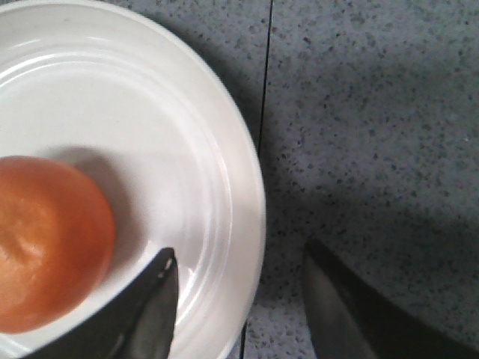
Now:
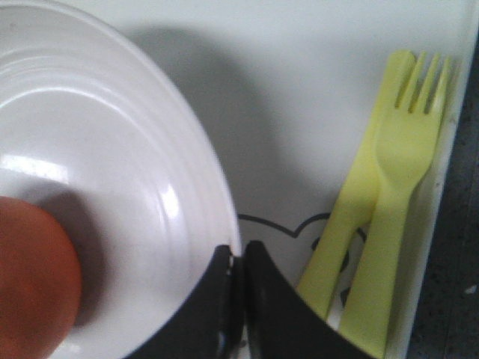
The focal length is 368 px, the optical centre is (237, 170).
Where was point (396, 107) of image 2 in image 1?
out of view
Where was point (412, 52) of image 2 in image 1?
out of view
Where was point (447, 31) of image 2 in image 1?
out of view
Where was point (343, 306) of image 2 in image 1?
out of view
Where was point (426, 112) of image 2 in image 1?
out of view
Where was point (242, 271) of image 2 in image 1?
on the gripper
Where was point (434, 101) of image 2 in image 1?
out of view
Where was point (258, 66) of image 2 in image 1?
out of view
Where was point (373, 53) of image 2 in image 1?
out of view
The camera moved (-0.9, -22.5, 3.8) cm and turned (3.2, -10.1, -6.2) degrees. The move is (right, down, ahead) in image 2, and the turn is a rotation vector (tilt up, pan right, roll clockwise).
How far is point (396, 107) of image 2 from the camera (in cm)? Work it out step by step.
Match in image 1: out of view, so can't triangulate
Estimated depth ≈ 16.0 cm
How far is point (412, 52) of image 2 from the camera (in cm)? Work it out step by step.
Match in image 1: out of view, so can't triangulate
Estimated depth ≈ 16.2 cm
